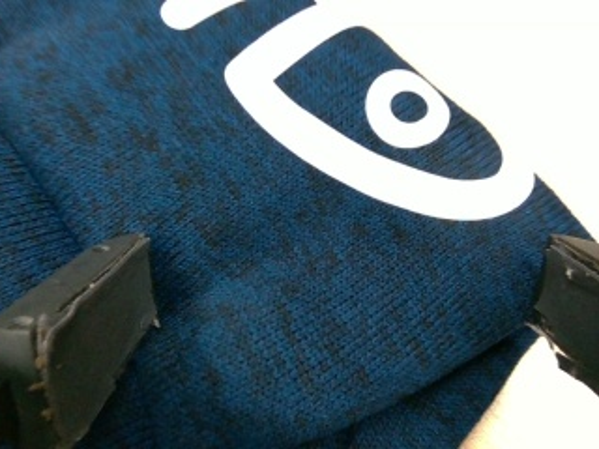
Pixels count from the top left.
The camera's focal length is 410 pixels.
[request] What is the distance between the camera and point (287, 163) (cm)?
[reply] 10.9 cm or so.
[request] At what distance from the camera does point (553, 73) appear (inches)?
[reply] About 6.1 in from the camera.
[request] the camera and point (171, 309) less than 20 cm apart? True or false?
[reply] True
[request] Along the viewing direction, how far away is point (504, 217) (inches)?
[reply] 4.1 in from the camera.
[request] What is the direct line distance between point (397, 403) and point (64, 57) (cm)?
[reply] Somewhere around 13.3 cm.
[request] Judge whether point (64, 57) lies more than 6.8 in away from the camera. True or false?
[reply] False
